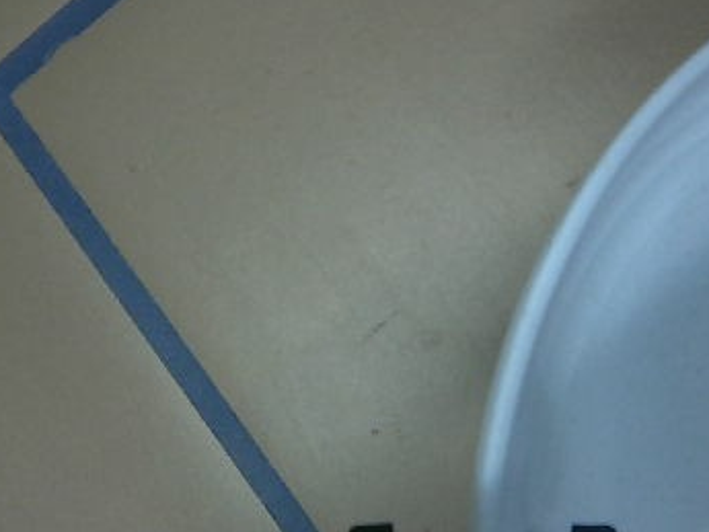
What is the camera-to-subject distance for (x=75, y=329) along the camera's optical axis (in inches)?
11.90

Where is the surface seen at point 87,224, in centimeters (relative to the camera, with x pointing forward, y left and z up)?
(29.6, 8.1, 1.3)

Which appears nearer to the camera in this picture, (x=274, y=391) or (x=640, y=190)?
(x=640, y=190)

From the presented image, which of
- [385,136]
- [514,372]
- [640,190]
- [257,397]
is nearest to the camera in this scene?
[514,372]

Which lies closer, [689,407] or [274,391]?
[689,407]

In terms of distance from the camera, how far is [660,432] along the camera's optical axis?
183 millimetres

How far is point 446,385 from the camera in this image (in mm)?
276

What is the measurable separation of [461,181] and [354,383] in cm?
6.7

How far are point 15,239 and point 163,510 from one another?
0.316ft

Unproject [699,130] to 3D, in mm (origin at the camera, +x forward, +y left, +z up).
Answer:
(168, -62, 24)

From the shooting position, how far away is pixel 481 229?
10.51 inches

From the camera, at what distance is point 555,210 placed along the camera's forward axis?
0.262 m

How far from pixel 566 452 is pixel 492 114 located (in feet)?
0.386

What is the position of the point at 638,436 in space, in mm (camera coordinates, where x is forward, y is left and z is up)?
(181, -54, -33)

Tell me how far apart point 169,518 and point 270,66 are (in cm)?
14.3

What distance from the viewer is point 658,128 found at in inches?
6.18

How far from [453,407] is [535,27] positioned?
0.110 metres

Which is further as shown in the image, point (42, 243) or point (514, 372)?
point (42, 243)

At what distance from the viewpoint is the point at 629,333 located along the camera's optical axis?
0.581 feet

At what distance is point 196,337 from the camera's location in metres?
0.293

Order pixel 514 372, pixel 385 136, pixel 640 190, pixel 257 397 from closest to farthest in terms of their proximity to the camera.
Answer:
pixel 514 372, pixel 640 190, pixel 385 136, pixel 257 397

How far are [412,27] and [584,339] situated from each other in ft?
0.409

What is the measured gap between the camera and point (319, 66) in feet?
0.891
